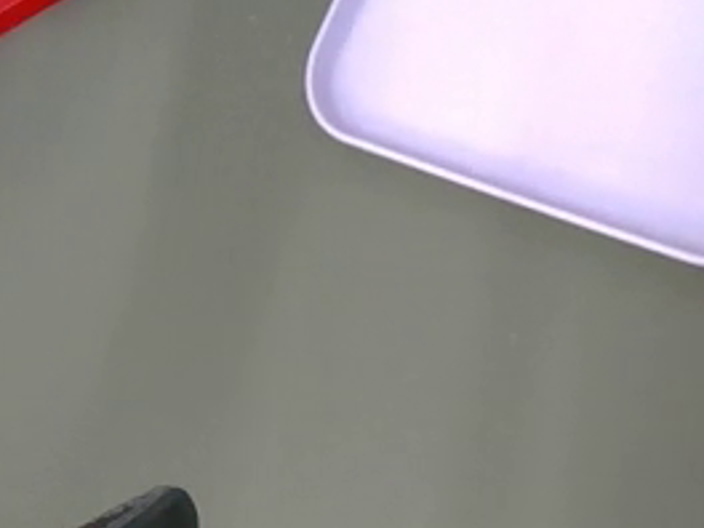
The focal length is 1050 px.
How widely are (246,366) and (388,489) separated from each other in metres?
0.086

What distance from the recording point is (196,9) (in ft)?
1.668

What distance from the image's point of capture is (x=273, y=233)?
0.447 meters

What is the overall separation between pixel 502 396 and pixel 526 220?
0.066 meters

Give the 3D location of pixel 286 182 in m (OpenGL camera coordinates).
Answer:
(-0.026, 0.033, -0.450)

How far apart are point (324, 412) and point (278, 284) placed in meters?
0.060

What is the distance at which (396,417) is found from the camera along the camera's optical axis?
1.281ft

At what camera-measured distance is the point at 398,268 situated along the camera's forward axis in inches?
16.06

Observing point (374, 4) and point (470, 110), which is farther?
point (374, 4)

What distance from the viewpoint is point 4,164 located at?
0.553 m

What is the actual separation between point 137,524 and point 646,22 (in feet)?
1.000

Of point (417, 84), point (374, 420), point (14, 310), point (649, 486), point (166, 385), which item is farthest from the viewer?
point (14, 310)

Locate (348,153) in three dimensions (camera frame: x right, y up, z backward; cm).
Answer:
(0.0, 4.4, -43.7)

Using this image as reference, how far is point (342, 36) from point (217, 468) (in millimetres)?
184

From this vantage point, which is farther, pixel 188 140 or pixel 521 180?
pixel 188 140

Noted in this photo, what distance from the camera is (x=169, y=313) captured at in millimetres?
467

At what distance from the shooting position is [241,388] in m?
0.434

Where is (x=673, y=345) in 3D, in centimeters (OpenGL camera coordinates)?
(10.7, -2.7, -33.8)

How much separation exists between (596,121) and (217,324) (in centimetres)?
17.8

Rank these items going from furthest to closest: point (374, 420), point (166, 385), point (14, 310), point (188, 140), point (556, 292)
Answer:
point (14, 310) > point (188, 140) > point (166, 385) > point (374, 420) > point (556, 292)

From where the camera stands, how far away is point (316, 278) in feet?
1.406

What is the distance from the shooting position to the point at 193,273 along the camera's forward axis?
0.465m

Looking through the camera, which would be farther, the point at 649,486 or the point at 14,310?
the point at 14,310
